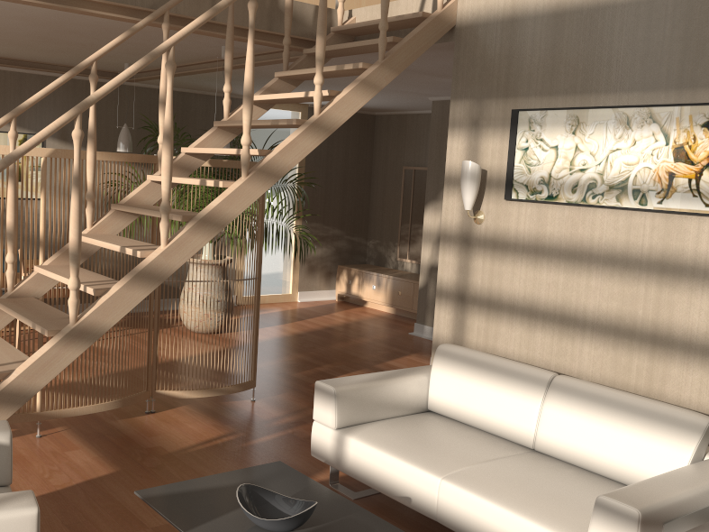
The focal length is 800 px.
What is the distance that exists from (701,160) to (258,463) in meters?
2.68

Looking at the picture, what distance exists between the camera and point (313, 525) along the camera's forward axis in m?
2.96

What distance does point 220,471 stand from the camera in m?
4.21

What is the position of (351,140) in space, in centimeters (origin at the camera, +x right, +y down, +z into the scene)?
(-4, -158, 1007)

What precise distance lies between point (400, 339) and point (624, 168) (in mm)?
4363

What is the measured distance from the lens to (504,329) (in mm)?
4441

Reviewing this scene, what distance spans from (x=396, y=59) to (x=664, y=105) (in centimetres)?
144

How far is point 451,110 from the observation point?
15.4 ft

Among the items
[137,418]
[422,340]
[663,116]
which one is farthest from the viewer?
[422,340]

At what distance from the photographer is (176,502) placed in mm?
3065

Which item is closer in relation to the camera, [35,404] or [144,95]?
[35,404]

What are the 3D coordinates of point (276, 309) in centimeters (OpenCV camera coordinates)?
(-90, 50, 918)

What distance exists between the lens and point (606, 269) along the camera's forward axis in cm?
395

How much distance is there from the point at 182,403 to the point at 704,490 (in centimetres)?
345

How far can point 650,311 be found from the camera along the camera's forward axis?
3.77 m

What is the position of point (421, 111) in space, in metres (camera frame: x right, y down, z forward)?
(0.80, -1.85, 9.59)

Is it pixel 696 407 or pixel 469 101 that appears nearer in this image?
pixel 696 407

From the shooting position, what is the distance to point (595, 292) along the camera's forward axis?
13.1 ft

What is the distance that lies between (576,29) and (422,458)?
225 cm

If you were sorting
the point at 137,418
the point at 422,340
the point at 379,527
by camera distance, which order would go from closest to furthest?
the point at 379,527 < the point at 137,418 < the point at 422,340

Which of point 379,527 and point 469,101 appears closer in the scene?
point 379,527

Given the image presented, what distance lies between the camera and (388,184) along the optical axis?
1011 cm

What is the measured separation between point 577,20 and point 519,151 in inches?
28.3
